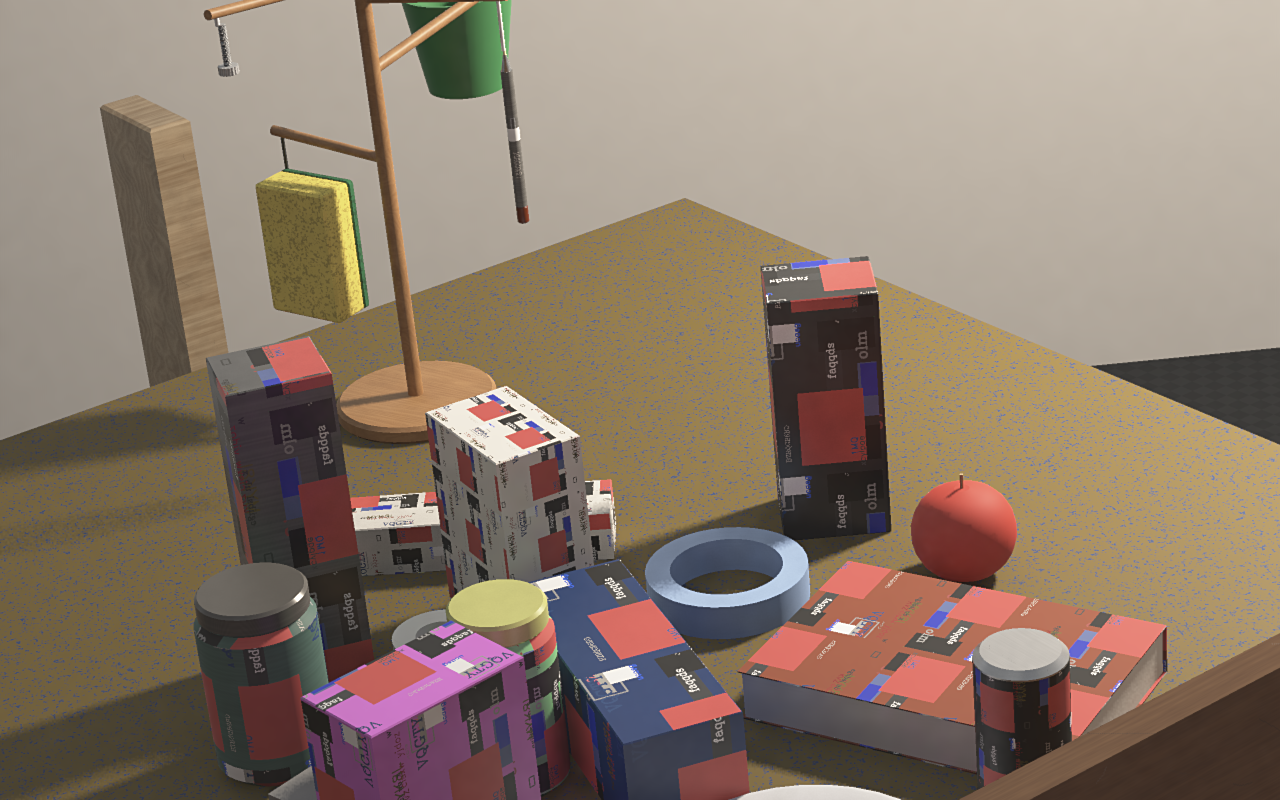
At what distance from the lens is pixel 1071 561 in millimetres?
1905

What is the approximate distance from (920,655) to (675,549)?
234 mm

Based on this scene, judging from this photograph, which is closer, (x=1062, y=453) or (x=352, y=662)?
(x=352, y=662)

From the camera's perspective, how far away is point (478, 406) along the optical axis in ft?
6.093

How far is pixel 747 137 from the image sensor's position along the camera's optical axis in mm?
4083

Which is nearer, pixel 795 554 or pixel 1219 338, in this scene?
pixel 795 554

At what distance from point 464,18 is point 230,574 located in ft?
2.056

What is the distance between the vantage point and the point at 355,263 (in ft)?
7.111

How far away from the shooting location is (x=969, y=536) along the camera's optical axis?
185.4 cm

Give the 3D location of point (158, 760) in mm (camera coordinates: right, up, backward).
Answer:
(-303, -227, -1779)

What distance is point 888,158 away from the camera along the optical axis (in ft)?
13.470

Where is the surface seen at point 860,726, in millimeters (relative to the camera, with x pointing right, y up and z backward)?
(134, -198, -1718)

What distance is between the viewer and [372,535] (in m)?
1.958

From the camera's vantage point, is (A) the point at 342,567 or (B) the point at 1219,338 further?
(B) the point at 1219,338

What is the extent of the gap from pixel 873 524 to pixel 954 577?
0.341 feet

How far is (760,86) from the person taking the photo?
159.46 inches

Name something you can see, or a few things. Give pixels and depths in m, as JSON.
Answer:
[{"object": "pen", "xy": [514, 141], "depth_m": 2.039}]

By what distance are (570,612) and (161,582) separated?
375mm
